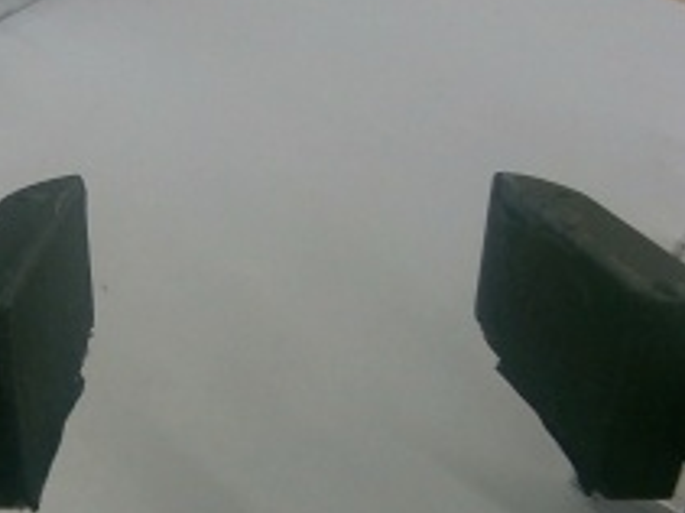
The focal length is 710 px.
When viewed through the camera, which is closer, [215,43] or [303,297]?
[303,297]

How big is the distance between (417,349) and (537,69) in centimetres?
15.2

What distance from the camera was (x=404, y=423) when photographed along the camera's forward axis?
189mm

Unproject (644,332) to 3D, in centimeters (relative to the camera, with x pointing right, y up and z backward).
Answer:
(3.1, -0.8, -8.0)

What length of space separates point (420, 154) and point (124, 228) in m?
0.108

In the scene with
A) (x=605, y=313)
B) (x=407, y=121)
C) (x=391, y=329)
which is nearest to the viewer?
(x=605, y=313)

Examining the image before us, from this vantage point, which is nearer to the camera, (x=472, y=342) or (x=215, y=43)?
(x=472, y=342)

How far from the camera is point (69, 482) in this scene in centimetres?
16.4

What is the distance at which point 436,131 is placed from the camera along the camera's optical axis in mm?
267

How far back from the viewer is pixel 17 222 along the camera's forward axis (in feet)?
0.275

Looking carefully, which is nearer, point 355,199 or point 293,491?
point 293,491

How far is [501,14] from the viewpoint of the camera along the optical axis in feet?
1.065

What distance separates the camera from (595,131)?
0.914ft

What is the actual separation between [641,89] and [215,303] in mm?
199

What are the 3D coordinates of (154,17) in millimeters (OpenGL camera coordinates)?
(-81, 103, -292)

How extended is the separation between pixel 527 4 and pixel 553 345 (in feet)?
0.907

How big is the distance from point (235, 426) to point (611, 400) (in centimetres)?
11.5

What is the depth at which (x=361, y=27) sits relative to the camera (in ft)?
1.003

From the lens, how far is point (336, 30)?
0.988 feet

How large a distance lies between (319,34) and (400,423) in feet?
0.583

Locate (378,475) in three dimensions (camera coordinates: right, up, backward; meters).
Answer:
(0.008, -0.054, -0.179)

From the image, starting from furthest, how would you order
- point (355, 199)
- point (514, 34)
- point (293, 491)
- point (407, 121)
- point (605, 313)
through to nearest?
point (514, 34), point (407, 121), point (355, 199), point (293, 491), point (605, 313)

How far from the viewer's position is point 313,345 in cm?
19.9
